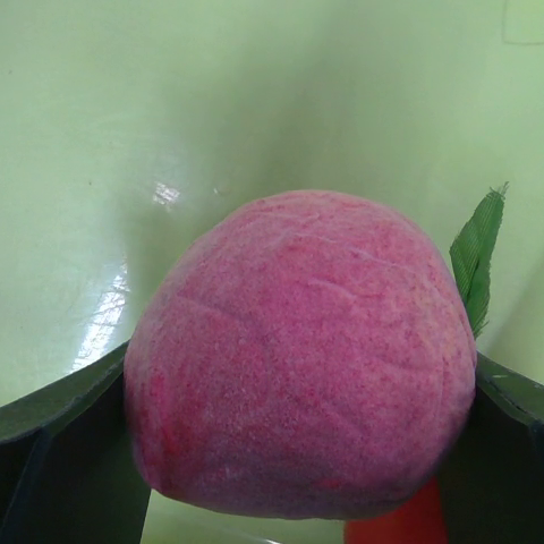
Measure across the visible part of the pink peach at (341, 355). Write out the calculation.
Real size ≈ 6.9 cm
Edges: (127, 351), (476, 358)
Size in the image = sqrt((476 - 127)^2 + (358 - 351)^2) = 349 px
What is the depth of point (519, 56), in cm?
15.7
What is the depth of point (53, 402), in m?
0.087
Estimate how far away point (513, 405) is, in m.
0.086
